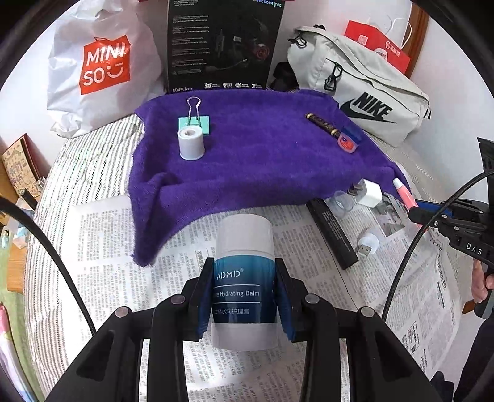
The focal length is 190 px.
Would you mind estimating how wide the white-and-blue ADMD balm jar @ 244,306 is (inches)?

1.3 inches

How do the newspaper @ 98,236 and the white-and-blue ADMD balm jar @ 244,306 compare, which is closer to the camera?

the white-and-blue ADMD balm jar

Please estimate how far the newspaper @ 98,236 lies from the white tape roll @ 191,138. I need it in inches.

5.5 inches

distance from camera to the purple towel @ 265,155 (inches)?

8.9 inches

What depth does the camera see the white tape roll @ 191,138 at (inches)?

7.3 inches

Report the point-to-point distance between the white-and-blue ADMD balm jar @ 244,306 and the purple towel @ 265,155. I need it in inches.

7.3 inches

